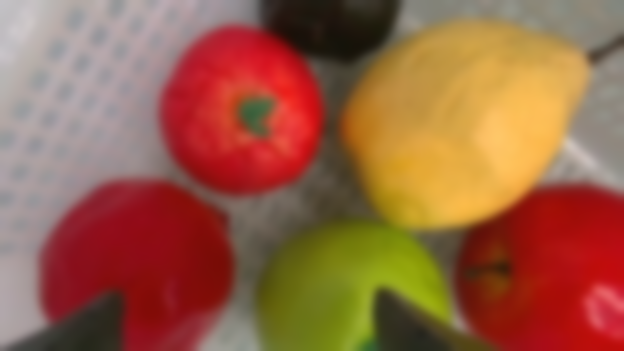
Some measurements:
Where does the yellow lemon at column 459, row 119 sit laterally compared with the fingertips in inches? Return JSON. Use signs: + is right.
{"right_in": 3}
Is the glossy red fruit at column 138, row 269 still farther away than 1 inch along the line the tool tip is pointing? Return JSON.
{"result": false}
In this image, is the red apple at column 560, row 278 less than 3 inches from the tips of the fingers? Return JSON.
{"result": false}
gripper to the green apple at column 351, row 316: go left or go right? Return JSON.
{"result": "right"}
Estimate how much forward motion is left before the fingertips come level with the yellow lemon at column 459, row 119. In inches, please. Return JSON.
{"result_in": 2}
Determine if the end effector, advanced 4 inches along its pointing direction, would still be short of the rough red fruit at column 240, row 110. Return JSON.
{"result": false}
